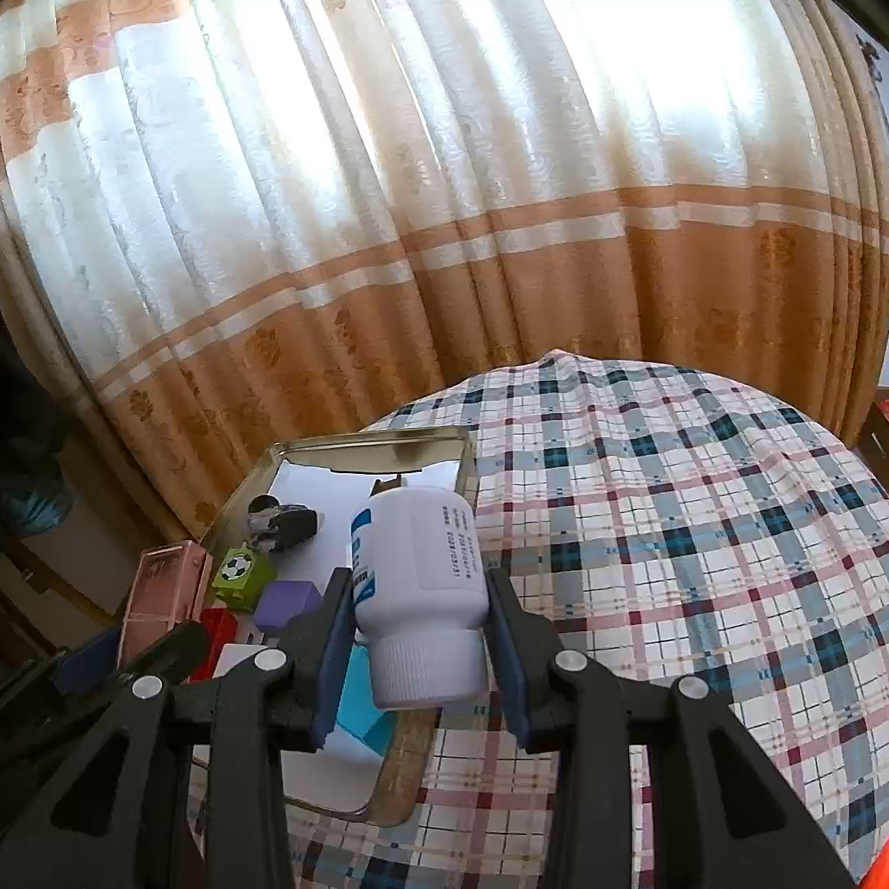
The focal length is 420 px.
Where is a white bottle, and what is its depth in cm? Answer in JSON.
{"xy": [422, 589], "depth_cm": 9.4}
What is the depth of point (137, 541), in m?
1.176
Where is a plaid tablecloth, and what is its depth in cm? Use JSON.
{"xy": [686, 548], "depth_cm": 23.6}
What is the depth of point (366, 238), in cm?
57.2
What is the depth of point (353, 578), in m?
0.107
